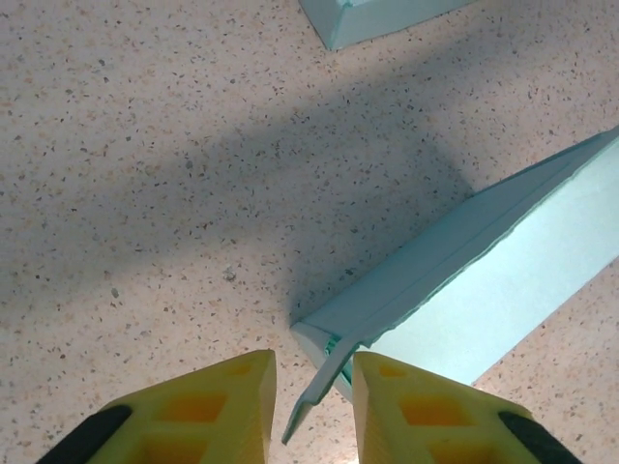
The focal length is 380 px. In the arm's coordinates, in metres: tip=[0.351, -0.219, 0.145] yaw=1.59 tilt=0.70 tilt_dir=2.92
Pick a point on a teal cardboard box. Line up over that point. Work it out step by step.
Teal cardboard box: pixel (344, 23)
Spot straight below the gripper: (270, 334)
Gap right in the image: about 0.038 m
Gap up in the image: about 0.188 m
Image right, in the arm's axes = (cos(yaw), sin(yaw)) = (cos(1.59), sin(1.59)) = (-0.019, 1.000)
Image up, in the arm's axes = (-sin(yaw), cos(yaw)) = (-1.000, -0.019)
Move = gap right * image right + gap up * image up = 0.038 * (-0.019, 1.000) + 0.188 * (-1.000, -0.019) = (-0.189, 0.034) m
Target = tip + move = (0.351, -0.219) + (-0.189, 0.034) = (0.162, -0.185) m
Length of the move = sqrt((-0.189)^2 + 0.034^2) = 0.192 m
Lined up before the move (within 0.02 m)? 0.192 >= 0.02, so no
